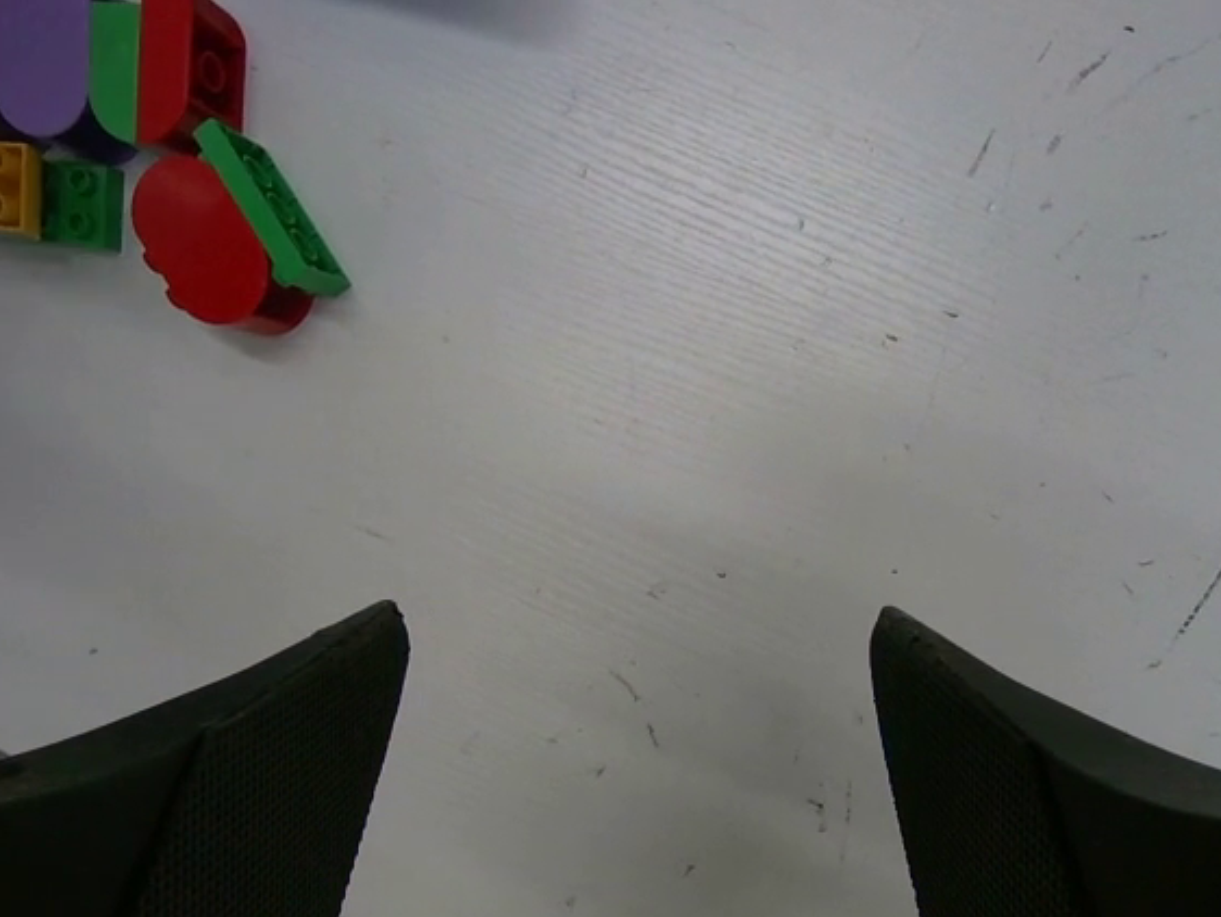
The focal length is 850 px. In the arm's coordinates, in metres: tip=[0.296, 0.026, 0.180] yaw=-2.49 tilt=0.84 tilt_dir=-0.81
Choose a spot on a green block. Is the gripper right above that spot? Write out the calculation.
Green block: at (303, 261)
Spot straight below the gripper: (711, 548)
Gap right in the image ≈ -0.143 m
Gap up in the image ≈ 0.101 m
Image right, in the arm's axes = (cos(yaw), sin(yaw)) = (cos(-2.49), sin(-2.49)) = (-0.795, -0.606)
Image up, in the arm's axes = (-sin(yaw), cos(yaw)) = (0.606, -0.795)
Move = gap right × image right + gap up × image up = -0.143 × (-0.795, -0.606) + 0.101 × (0.606, -0.795) = (0.175, 0.006) m
Target = tip + move = (0.296, 0.026) + (0.175, 0.006) = (0.471, 0.032) m
Length of the move = √(0.175² + 0.006²) = 0.175 m
Lined up (within 0.02 m)? 0.175 ≥ 0.02, so no
